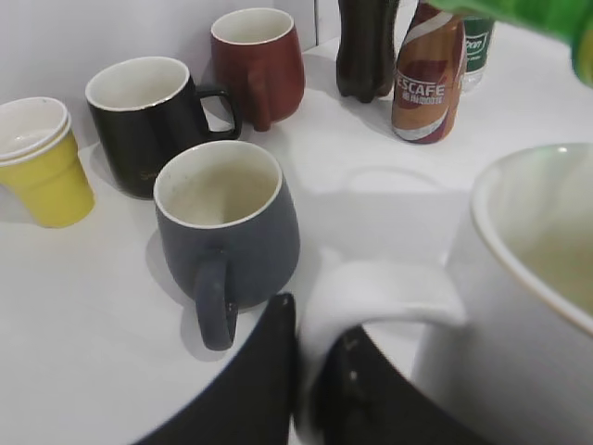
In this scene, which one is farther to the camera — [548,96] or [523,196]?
[548,96]

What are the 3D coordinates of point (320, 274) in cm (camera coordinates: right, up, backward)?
(1.7, -4.8, -32.3)

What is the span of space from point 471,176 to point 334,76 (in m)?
0.209

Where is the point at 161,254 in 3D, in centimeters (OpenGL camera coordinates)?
(-10.2, -3.6, -34.5)

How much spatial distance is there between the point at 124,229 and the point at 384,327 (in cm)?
21.7

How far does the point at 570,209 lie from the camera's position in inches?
5.23

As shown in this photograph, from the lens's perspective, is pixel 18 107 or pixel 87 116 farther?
pixel 87 116

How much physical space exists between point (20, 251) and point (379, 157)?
305 mm

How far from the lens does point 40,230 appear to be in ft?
1.223

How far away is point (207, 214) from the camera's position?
1.055ft

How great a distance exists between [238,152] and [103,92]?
5.66 inches

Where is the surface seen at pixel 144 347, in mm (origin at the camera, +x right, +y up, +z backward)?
(-97, -89, -292)

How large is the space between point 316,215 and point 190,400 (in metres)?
0.163

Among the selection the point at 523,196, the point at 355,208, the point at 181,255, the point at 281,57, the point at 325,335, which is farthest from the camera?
the point at 281,57

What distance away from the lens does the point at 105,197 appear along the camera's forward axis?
0.397 meters

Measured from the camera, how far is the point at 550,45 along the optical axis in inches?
20.78

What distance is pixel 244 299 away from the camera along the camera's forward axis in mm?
290

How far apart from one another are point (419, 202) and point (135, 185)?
0.768ft

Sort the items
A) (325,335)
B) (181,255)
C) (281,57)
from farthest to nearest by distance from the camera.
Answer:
(281,57) → (181,255) → (325,335)

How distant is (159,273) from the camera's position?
33.3cm

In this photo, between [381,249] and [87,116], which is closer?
[381,249]

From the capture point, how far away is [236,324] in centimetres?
29.8

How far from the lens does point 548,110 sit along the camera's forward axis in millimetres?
441
